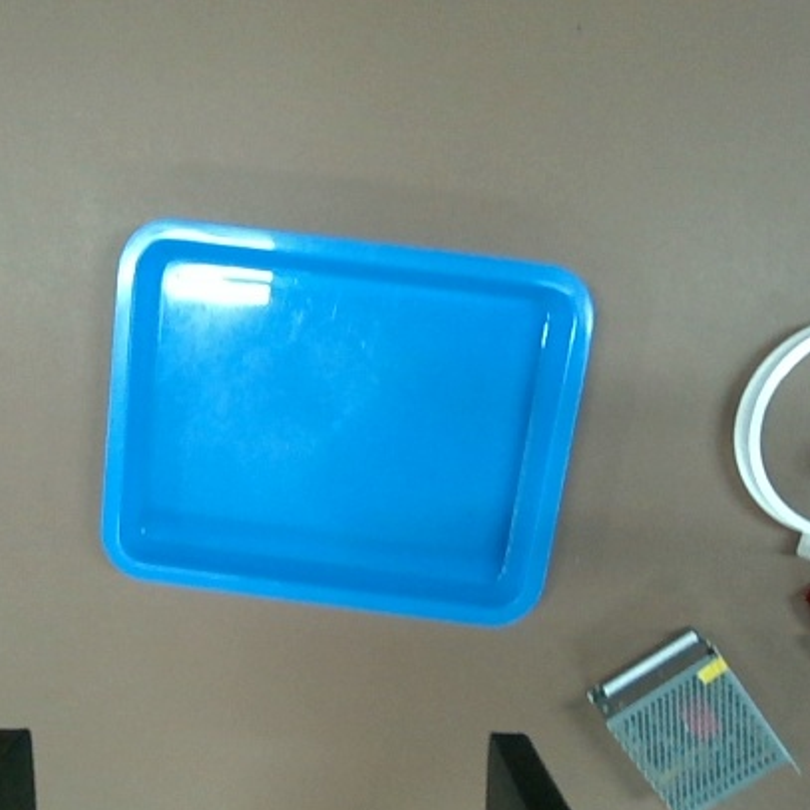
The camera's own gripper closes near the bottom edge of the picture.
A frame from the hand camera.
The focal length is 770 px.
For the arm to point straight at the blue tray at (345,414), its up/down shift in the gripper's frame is 0.077m up.
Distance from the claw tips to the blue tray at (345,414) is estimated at 0.436m.
